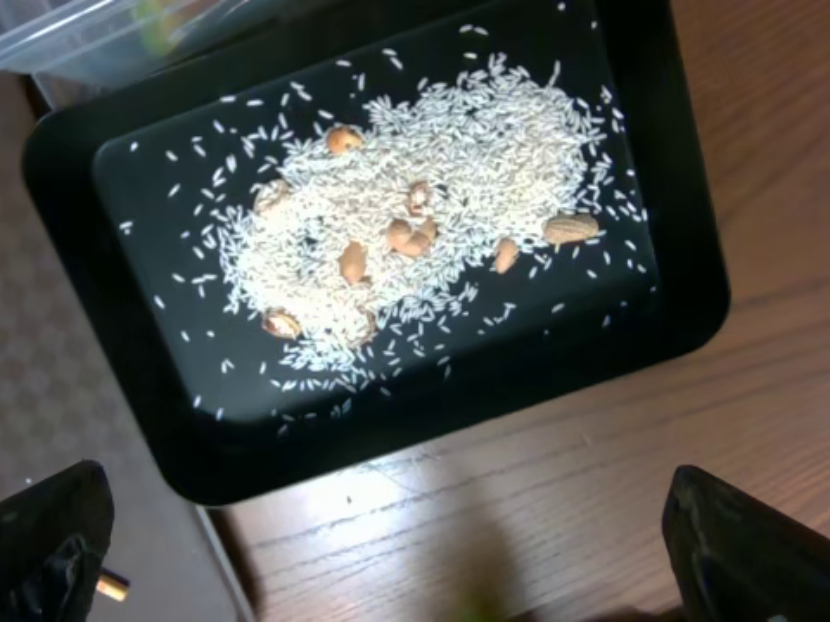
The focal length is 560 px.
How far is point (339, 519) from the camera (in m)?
0.313
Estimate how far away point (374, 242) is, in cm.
27.3
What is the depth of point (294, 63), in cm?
25.4
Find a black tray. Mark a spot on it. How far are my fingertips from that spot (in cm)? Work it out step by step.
Where the fingertips would meet: at (379, 514), depth ≈ 9.5 cm
Black tray: at (645, 311), depth ≈ 29.0 cm
Ahead = object depth - fingertip depth = 29.0 - 9.5 = 19.5 cm
Right of the fingertips ≈ 13.8 cm
Down from the fingertips ≈ -3.3 cm
Total distance = sqrt(ahead^2 + right^2 + down^2) = sqrt(19.5^2 + 13.8^2 + (-3.3)^2) = 24.1 cm
